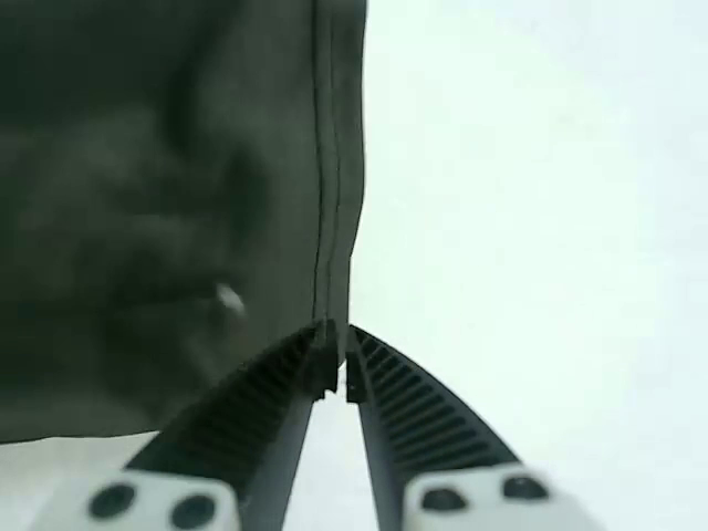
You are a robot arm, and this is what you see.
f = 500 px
Of pixel [497, 459] and pixel [611, 374], which is a longer way from the camera? Answer in a sentence.
Pixel [611, 374] is the more distant one.
Camera-to-pixel [465, 110] range? Answer in cm. Answer in a sentence.
Pixel [465, 110] sits about 22.5 cm away.
What depth does the camera see pixel [470, 64] at? Answer in cm. Tell me briefly.
Roughly 22.4 cm.
Tell me how far into the scene pixel [646, 226] sits, measured from the camera. Answer in cm. Tell me briefly.
24.4 cm or so.
Determine whether pixel [563, 382] or pixel [202, 468] is closer to the camera. Answer in a sentence.
Pixel [202, 468] is in front.
